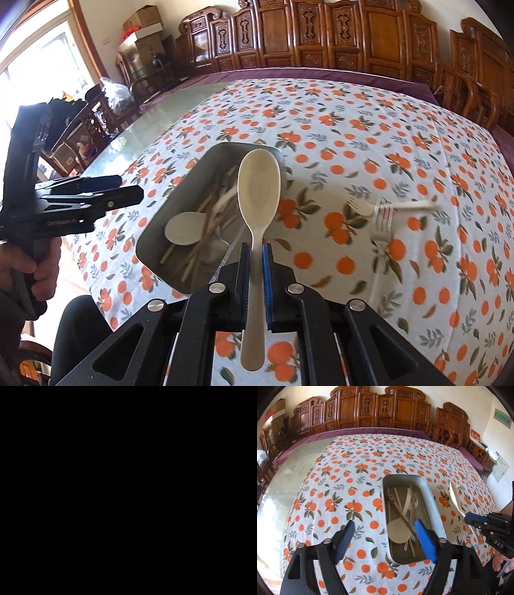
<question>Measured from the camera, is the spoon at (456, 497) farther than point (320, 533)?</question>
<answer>no</answer>
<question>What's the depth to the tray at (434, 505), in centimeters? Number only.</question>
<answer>21</answer>
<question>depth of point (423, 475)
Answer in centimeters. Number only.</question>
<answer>35</answer>
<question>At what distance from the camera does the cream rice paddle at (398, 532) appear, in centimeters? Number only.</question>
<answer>19</answer>
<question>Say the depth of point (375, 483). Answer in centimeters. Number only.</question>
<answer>30</answer>
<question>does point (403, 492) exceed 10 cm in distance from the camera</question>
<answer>yes</answer>
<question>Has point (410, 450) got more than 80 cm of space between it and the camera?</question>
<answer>no</answer>
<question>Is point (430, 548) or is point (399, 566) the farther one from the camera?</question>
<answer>point (399, 566)</answer>
